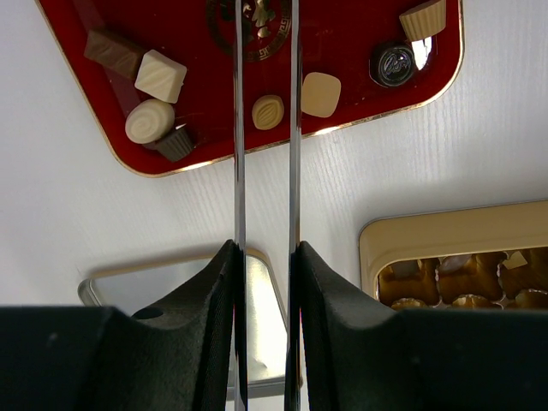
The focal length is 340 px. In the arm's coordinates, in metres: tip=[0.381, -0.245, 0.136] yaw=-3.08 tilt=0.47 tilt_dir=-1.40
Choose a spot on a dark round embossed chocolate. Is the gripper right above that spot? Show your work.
Dark round embossed chocolate: at (392, 59)
Where the gripper would land: (277, 169)
Gap right in the image ≈ 0.072 m
Gap up in the image ≈ 0.078 m
Image right, in the arm's axes = (cos(yaw), sin(yaw)) = (cos(-3.08), sin(-3.08)) = (-0.998, -0.062)
Image up, in the arm's axes = (-sin(yaw), cos(yaw)) = (0.062, -0.998)
Move = gap right × image right + gap up × image up = 0.072 × (-0.998, -0.062) + 0.078 × (0.062, -0.998) = (-0.067, -0.082) m
New position = tip + move = (0.381, -0.245) + (-0.067, -0.082) = (0.314, -0.327) m
Length of the move = √((-0.067)² + (-0.082)²) = 0.106 m
Lined up (within 0.02 m)? 0.106 ≥ 0.02, so no
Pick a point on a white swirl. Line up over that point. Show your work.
White swirl: at (151, 119)
Where the gripper would land: (277, 169)
Gap right in the image ≈ -0.086 m
Gap up in the image ≈ 0.039 m
Image right, in the arm's axes = (cos(yaw), sin(yaw)) = (cos(-3.08), sin(-3.08)) = (-0.998, -0.062)
Image up, in the arm's axes = (-sin(yaw), cos(yaw)) = (0.062, -0.998)
Move = gap right × image right + gap up × image up = -0.086 × (-0.998, -0.062) + 0.039 × (0.062, -0.998) = (0.088, -0.034) m
New position = tip + move = (0.381, -0.245) + (0.088, -0.034) = (0.469, -0.279) m
Length of the move = √(0.088² + (-0.034)²) = 0.094 m
Lined up to begin with (within 0.02 m)? 0.094 ≥ 0.02, so no
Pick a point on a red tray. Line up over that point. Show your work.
Red tray: at (341, 32)
Where the gripper would land: (277, 169)
Gap right in the image ≈ 0.041 m
Gap up in the image ≈ 0.094 m
Image right, in the arm's axes = (cos(yaw), sin(yaw)) = (cos(-3.08), sin(-3.08)) = (-0.998, -0.062)
Image up, in the arm's axes = (-sin(yaw), cos(yaw)) = (0.062, -0.998)
Move = gap right × image right + gap up × image up = 0.041 × (-0.998, -0.062) + 0.094 × (0.062, -0.998) = (-0.035, -0.096) m
New position = tip + move = (0.381, -0.245) + (-0.035, -0.096) = (0.346, -0.341) m
Length of the move = √((-0.035)² + (-0.096)²) = 0.102 m
Lined up to begin with (within 0.02 m)? 0.102 ≥ 0.02, so no
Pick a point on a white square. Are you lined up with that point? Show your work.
White square: at (160, 76)
Where the gripper would land: (277, 169)
Gap right in the image ≈ -0.075 m
Gap up in the image ≈ 0.067 m
Image right, in the arm's axes = (cos(yaw), sin(yaw)) = (cos(-3.08), sin(-3.08)) = (-0.998, -0.062)
Image up, in the arm's axes = (-sin(yaw), cos(yaw)) = (0.062, -0.998)
Move = gap right × image right + gap up × image up = -0.075 × (-0.998, -0.062) + 0.067 × (0.062, -0.998) = (0.079, -0.062) m
New position = tip + move = (0.381, -0.245) + (0.079, -0.062) = (0.460, -0.307) m
Length of the move = √(0.079² + (-0.062)²) = 0.100 m
Lined up (within 0.02 m)? 0.100 ≥ 0.02, so no
